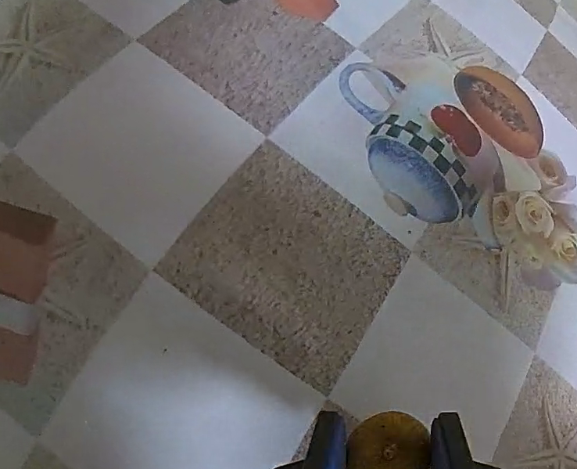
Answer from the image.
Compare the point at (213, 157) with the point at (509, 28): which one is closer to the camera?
the point at (213, 157)
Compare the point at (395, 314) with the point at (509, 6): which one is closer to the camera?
the point at (395, 314)
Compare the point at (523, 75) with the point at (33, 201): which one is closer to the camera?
the point at (33, 201)
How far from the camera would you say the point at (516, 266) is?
around 175 millimeters
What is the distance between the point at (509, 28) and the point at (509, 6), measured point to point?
around 23 millimeters
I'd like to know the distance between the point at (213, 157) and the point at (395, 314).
around 79 millimeters
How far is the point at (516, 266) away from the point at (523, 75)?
around 104 millimeters
